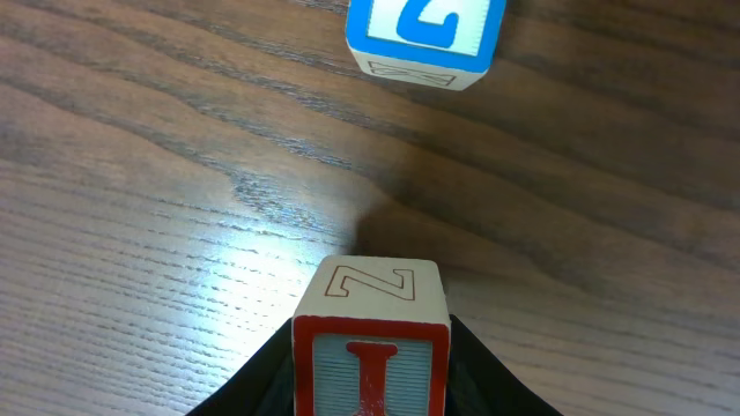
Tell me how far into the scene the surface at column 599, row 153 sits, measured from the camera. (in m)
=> 0.103
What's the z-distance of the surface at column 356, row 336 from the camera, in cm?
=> 7.1
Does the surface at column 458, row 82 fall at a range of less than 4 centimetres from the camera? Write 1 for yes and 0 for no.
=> 0
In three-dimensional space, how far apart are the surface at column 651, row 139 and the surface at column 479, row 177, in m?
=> 0.047
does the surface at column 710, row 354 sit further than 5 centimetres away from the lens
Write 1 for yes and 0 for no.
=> 1
